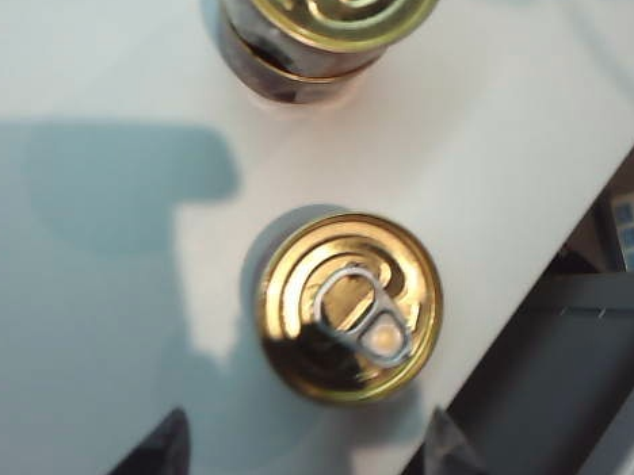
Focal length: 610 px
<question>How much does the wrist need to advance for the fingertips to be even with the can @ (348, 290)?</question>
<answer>7.5 cm or so.</answer>
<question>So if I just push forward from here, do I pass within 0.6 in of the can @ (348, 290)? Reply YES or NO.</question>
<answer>NO.</answer>
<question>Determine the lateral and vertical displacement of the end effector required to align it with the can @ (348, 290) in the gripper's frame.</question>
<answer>Go 0.3 cm to the right and 3.2 cm down.</answer>
